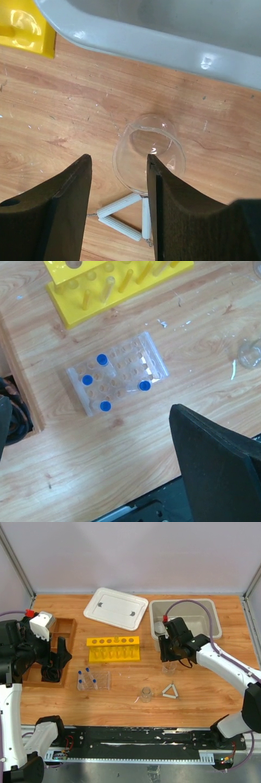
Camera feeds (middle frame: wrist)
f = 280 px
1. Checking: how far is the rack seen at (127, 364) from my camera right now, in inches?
It's about 16.7in away.
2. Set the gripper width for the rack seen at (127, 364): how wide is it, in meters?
Somewhere near 0.072m.
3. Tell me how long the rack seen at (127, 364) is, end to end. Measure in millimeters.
I make the rack seen at (127, 364) about 134mm.
